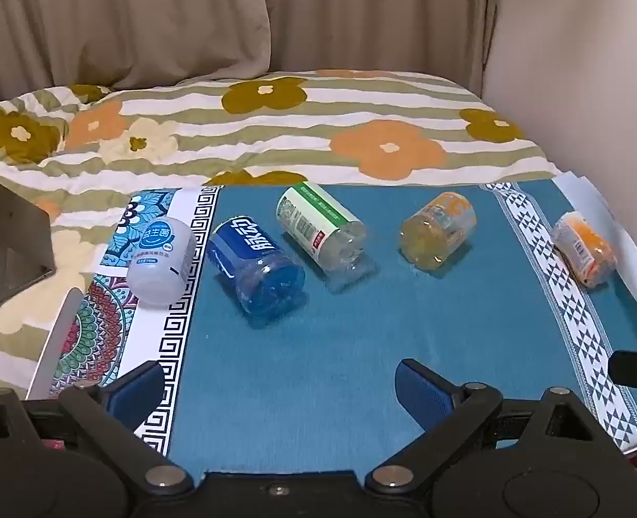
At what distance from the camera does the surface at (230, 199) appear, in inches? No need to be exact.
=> It's 19 in away.
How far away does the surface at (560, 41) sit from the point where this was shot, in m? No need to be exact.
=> The camera is 0.89 m from the surface at (560, 41).
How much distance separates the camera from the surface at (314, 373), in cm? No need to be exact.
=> About 33 cm.
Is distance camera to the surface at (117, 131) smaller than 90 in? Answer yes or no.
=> yes
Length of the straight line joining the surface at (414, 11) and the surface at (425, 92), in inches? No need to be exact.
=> I'd say 17 in.
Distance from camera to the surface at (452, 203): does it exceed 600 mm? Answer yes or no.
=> no
